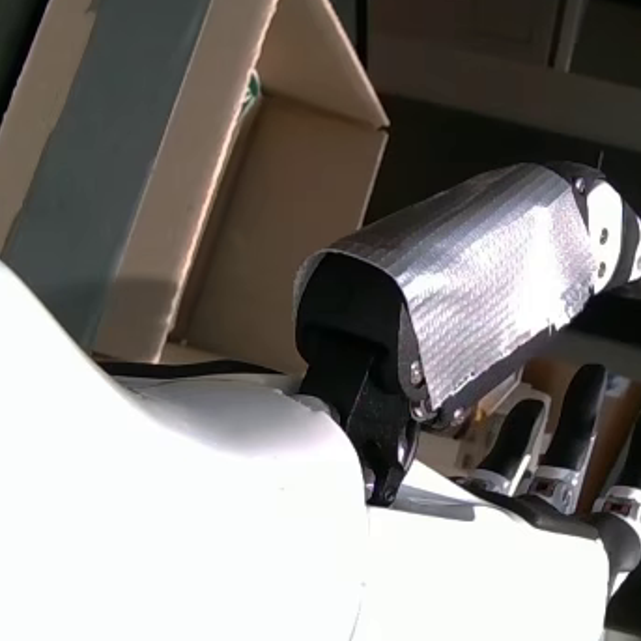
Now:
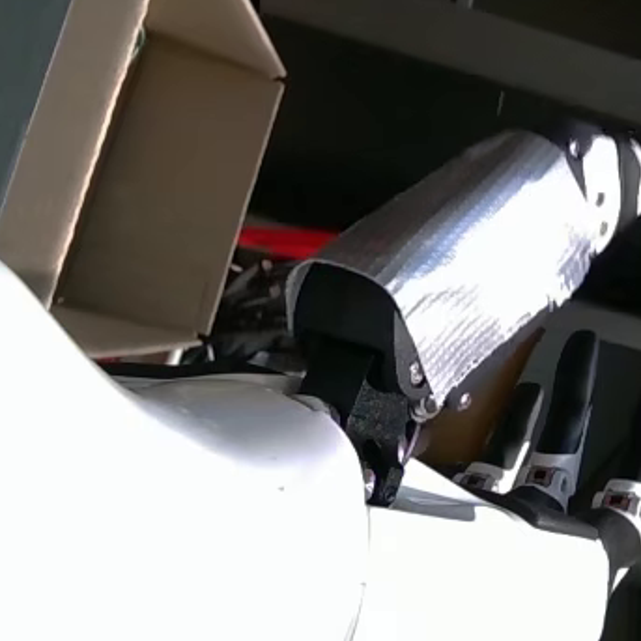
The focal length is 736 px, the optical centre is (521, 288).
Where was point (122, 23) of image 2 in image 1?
[237, 64]
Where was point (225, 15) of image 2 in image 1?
[332, 68]
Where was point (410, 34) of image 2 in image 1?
[509, 101]
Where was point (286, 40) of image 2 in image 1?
[393, 113]
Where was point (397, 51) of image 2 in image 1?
[497, 118]
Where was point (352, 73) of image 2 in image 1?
[455, 142]
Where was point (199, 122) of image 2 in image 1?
[309, 173]
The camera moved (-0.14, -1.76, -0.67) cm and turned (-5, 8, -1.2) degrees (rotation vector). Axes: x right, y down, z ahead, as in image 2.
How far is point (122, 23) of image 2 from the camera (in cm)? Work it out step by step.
Match in image 1: (237, 64)
Lens distortion: small
Corrected for the turn = (237, 64) rotated by (5, -8, 1.2) degrees = (105, -34)
Disparity in y = -34 − 23 = -57 px
Pixels from centre = -34 − 288 = -322 px
Depth = (focal length × move down − pixels from centre × move ahead) / disparity = (736 × (-1.76) − (-322) × (-0.67)) / (-57) = (-1295.36 − 215.74) / (-57) = -1511.1 / (-57) = 26.5 cm
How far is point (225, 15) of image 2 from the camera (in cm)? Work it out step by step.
Match in image 1: (332, 68)
Lens distortion: small
Corrected for the turn = (332, 68) rotated by (5, -8, 1.2) degrees = (215, -22)
Disparity in y = -22 − 15 = -37 px
Pixels from centre = -22 − 288 = -310 px
Depth = (focal length × move down − pixels from centre × move ahead) / disparity = (736 × (-1.76) − (-310) × (-0.67)) / (-37) = (-1295.36 − 207.7) / (-37) = -1503.06 / (-37) = 40.6 cm
